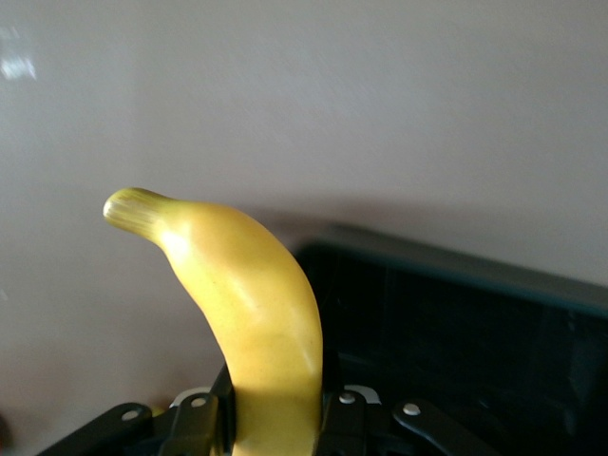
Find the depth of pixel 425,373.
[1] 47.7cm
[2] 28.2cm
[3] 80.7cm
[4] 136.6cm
[2] 28.2cm
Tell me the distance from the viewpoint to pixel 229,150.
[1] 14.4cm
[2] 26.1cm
[2] 26.1cm
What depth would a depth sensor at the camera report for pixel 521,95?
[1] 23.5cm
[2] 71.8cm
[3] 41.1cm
[1] 23.5cm
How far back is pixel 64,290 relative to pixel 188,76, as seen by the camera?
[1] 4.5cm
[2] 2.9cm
[1] 4.5cm
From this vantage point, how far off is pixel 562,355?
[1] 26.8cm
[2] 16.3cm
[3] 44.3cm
[1] 26.8cm
